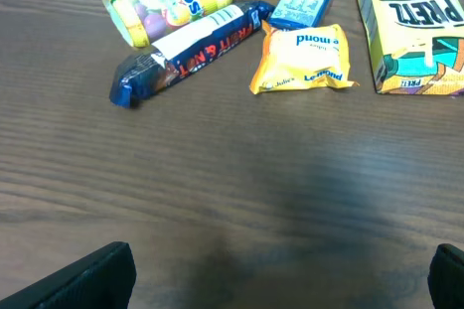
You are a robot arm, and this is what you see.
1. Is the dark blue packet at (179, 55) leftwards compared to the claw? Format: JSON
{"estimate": true}
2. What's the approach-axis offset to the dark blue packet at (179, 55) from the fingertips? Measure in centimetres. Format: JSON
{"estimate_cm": 16.9}
